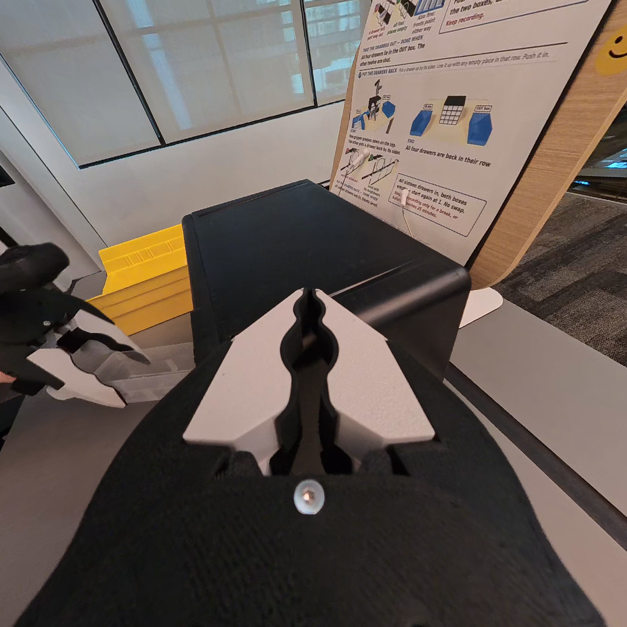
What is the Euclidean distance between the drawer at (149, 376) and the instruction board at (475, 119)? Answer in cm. Somewhere around 42.4 cm.
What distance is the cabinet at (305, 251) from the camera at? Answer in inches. 7.8 in or so.
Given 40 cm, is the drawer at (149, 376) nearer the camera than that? Yes
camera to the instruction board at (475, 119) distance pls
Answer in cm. Approximately 23.6 cm.
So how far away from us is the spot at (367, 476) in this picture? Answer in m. The depth is 0.053 m.
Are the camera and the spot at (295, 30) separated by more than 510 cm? No
